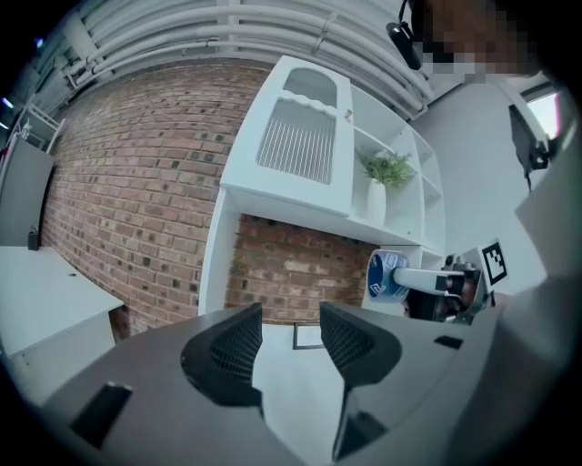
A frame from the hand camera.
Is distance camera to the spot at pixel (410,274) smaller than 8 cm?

Nope

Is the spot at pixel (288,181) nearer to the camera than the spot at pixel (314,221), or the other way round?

The spot at pixel (288,181) is closest.

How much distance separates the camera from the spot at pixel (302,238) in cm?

Maybe 63.0 cm.

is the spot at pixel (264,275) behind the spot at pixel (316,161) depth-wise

Yep

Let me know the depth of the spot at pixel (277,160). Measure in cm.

Estimated at 28.8 cm.

